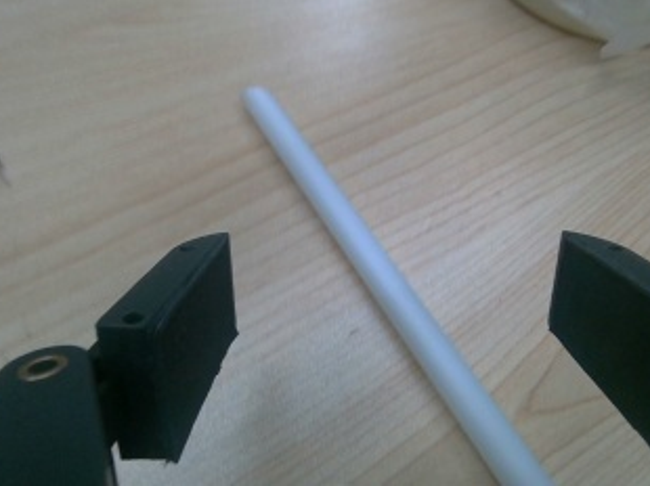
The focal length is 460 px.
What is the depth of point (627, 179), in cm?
18.8
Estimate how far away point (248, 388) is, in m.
0.139
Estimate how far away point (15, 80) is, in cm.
19.3
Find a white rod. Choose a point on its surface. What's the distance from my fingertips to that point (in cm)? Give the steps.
Where the fingertips would meet: pixel (385, 265), depth ≈ 11.4 cm
White rod: pixel (514, 466), depth ≈ 12.6 cm
Ahead = object depth - fingertip depth = 12.6 - 11.4 = 1.2 cm
Right of the fingertips ≈ 3.7 cm
Down from the fingertips ≈ 5.7 cm
Distance = √(ahead² + right² + down²) = √(1.2² + 3.7² + 5.7²) = 6.9 cm
